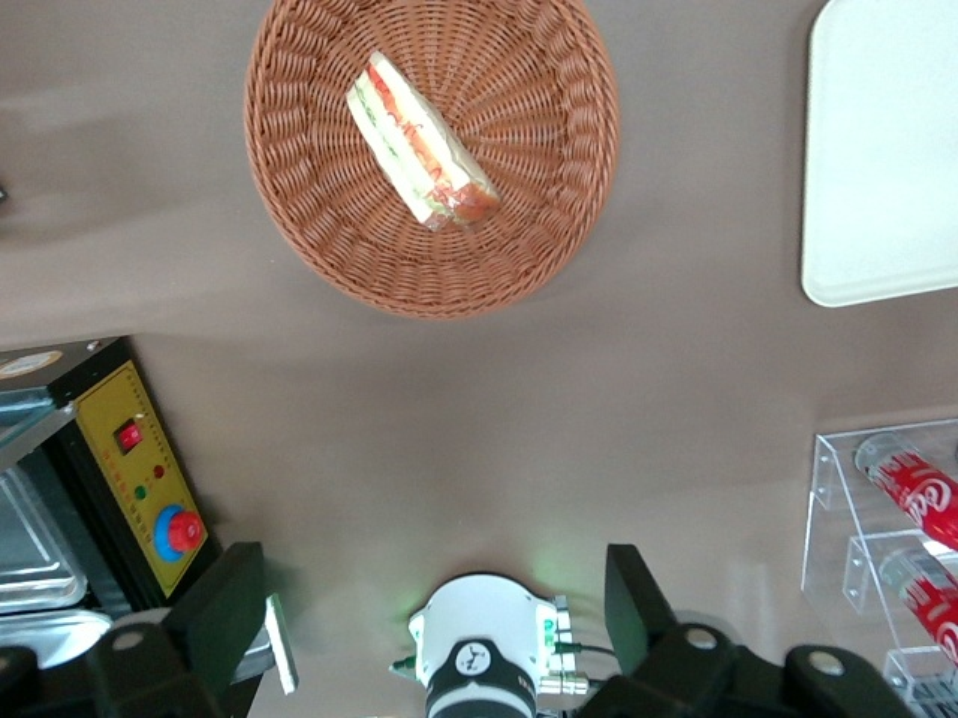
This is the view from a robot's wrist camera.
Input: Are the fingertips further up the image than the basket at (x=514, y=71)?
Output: No.
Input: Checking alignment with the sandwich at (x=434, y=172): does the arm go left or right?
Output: Left.
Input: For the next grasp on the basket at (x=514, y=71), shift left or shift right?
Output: Right.
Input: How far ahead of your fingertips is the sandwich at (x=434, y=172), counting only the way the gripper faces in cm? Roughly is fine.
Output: 28cm.
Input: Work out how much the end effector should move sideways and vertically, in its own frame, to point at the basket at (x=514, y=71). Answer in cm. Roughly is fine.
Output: Right by 4cm / up by 24cm.
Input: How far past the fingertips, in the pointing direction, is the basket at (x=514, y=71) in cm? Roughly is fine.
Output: 36cm.
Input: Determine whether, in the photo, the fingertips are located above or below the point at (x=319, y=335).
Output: Below.
